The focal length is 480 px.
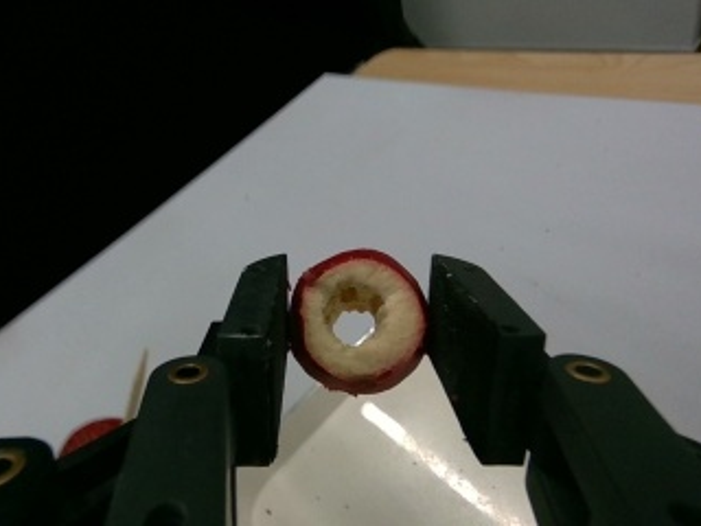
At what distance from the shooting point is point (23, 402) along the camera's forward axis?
35.3 centimetres

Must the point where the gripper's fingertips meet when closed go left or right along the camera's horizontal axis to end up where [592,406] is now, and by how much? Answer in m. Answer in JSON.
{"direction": "right", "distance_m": 0.029}

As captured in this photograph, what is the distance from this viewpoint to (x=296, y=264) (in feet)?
1.156

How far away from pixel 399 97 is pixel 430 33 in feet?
4.515

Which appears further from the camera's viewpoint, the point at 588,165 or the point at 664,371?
the point at 588,165

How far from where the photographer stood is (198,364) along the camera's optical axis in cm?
6.9

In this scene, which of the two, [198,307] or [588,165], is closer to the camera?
[588,165]

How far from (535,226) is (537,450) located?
0.804 ft

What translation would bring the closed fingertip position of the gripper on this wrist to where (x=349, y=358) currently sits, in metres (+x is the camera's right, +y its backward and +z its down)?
(-0.002, 0.033, 0.009)

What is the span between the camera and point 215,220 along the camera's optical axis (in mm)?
440

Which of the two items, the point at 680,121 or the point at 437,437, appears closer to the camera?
the point at 437,437

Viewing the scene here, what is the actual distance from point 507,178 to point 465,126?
0.273 feet

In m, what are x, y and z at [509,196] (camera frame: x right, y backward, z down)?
(0.104, -0.322, -0.044)

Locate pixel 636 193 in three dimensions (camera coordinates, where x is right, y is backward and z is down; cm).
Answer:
(16.5, -28.6, -4.0)

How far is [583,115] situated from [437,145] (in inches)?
4.18

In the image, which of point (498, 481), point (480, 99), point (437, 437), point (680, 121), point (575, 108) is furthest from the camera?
point (480, 99)

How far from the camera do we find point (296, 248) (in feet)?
1.203

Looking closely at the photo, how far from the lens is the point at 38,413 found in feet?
1.108

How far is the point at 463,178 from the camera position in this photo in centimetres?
35.3

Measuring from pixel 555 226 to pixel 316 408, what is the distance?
17.5 centimetres

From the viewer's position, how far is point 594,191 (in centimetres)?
29.8

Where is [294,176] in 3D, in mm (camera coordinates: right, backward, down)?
(-53, -443, -81)

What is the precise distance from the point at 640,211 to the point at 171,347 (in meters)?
0.311

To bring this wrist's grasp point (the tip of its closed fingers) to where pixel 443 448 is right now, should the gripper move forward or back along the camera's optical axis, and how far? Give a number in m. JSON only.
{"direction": "forward", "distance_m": 0.108}

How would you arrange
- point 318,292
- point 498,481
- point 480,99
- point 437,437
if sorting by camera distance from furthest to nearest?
1. point 480,99
2. point 437,437
3. point 498,481
4. point 318,292

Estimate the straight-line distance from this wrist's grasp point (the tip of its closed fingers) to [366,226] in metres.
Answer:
0.244

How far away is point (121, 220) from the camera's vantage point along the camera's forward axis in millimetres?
1164
